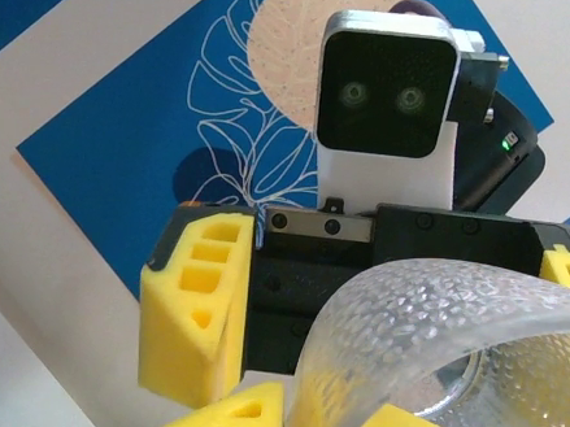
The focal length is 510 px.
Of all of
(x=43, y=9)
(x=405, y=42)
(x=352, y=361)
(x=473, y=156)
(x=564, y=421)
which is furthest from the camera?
(x=43, y=9)

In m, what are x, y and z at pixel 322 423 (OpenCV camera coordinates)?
(0.005, 0.030, 0.073)

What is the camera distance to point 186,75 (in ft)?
2.27

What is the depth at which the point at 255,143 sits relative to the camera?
0.70 m

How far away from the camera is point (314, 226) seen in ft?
0.62

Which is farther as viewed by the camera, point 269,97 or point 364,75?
point 269,97

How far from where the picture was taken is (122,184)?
0.71 meters

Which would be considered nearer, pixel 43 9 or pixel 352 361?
pixel 352 361

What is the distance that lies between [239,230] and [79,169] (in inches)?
24.18

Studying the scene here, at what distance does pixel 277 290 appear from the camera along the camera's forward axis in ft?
0.61

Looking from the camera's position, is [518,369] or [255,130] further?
[255,130]

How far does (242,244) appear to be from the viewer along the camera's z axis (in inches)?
5.81

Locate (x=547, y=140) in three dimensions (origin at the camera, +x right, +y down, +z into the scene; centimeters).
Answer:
(35.6, -9.9, 68.6)

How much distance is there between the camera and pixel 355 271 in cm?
18.6

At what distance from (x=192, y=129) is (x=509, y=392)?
0.62 meters

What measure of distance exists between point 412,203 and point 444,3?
570mm

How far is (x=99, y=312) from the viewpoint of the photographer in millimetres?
723

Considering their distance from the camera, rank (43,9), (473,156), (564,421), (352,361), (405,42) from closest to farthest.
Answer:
(352,361), (564,421), (405,42), (473,156), (43,9)

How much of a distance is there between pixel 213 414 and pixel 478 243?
0.13 metres

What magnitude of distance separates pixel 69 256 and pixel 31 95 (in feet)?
0.74

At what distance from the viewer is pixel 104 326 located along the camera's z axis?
0.72 metres

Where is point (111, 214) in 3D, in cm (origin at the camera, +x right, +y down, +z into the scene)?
(-24.1, 0.2, 71.0)

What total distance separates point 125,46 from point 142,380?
2.108 ft
